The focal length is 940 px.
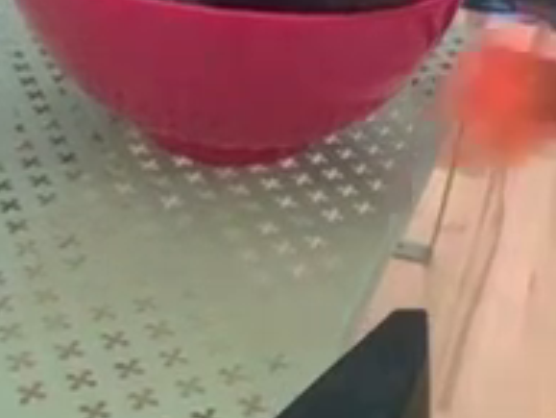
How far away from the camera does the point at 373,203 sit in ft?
1.019

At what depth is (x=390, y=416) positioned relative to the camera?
7.6cm

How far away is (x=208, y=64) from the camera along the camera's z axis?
26.4 cm

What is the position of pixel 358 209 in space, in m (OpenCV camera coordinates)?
(0.028, 0.000, 0.309)

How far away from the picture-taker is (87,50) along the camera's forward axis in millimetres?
274

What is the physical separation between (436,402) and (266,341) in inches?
7.71

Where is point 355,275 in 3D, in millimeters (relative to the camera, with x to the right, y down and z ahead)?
(24, 19, 276)

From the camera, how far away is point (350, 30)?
0.261 meters

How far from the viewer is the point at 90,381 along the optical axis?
0.234 meters

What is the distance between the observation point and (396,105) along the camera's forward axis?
37.2 cm

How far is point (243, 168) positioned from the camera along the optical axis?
1.049ft

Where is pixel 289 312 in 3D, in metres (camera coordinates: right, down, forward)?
(0.004, 0.028, 0.260)

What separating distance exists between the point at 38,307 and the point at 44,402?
0.035 metres

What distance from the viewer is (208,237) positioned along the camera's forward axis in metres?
0.286

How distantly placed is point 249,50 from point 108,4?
3.8 centimetres
